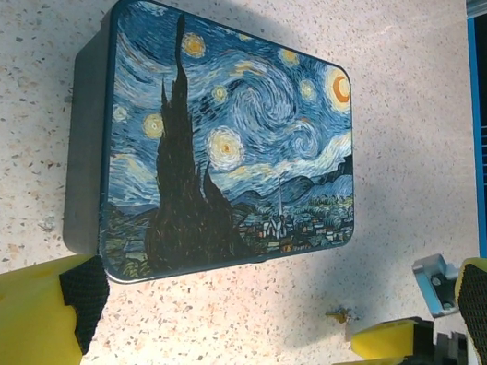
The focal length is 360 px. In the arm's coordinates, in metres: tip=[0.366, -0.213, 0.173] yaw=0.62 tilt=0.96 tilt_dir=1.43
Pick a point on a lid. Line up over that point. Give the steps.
Lid: at (228, 143)
Going straight down, the gripper lands at: (139, 245)
Error right in the picture ≈ 0.044 m
Error up in the picture ≈ 0.050 m
Picture right, in the arm's axes = (cos(yaw), sin(yaw)) = (cos(0.62), sin(0.62)) = (0.814, 0.581)
Picture up, in the arm's axes = (-sin(yaw), cos(yaw)) = (-0.581, 0.814)
Move = error right · picture right + error up · picture up = 0.044 · (0.814, 0.581) + 0.050 · (-0.581, 0.814) = (0.007, 0.066) m
Target = tip + move = (0.366, -0.213) + (0.007, 0.066) = (0.373, -0.147) m
Distance to move = √(0.007² + 0.066²) = 0.066 m
Lined up already (within 0.02 m)? 0.066 ≥ 0.02, so no
